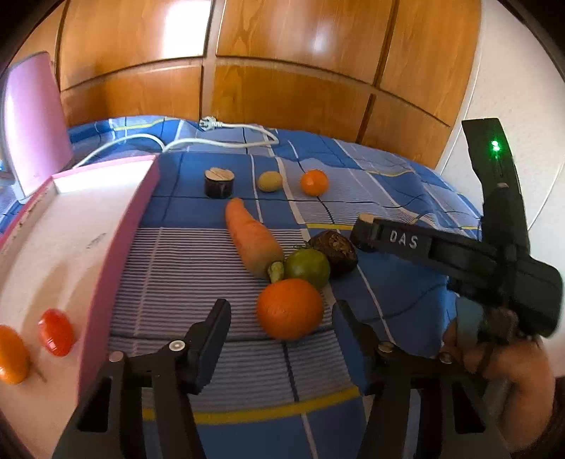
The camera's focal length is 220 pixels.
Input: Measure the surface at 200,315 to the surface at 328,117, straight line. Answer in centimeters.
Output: The distance is about 49.7 cm.
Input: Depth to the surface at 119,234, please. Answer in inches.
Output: Depth: 4.8 in.
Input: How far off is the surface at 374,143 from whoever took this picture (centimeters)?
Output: Roughly 51.0 cm.
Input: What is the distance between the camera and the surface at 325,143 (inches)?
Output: Its depth is about 16.1 in.
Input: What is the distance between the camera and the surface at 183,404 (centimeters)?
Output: Somewhere near 4.6 cm.
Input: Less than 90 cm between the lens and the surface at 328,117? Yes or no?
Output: yes
